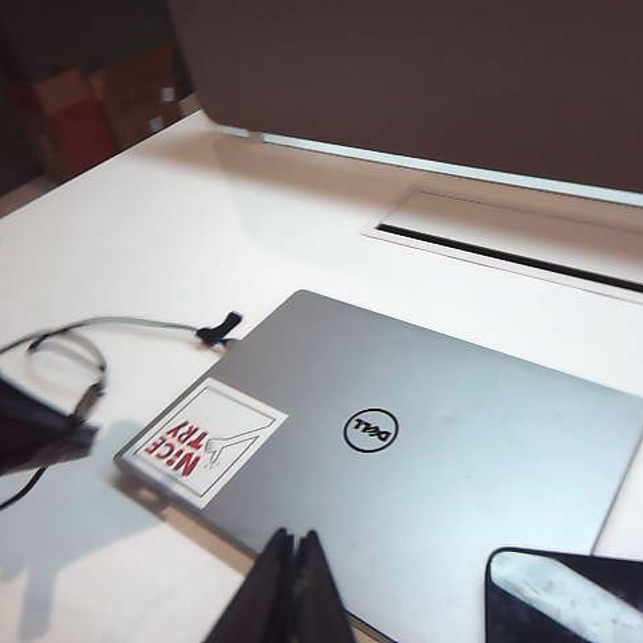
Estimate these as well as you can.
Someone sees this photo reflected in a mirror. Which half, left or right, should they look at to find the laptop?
Left.
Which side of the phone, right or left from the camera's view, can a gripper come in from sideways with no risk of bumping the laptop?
Right.
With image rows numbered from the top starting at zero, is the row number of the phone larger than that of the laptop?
Yes.
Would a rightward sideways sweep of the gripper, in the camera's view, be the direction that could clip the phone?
Yes.
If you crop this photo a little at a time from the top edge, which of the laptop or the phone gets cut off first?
The laptop.
